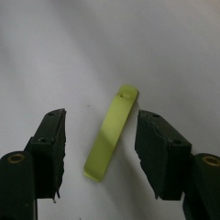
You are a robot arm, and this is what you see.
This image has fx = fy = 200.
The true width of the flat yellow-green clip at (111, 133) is 12 millimetres.
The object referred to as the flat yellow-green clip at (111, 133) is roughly 68 millimetres long.
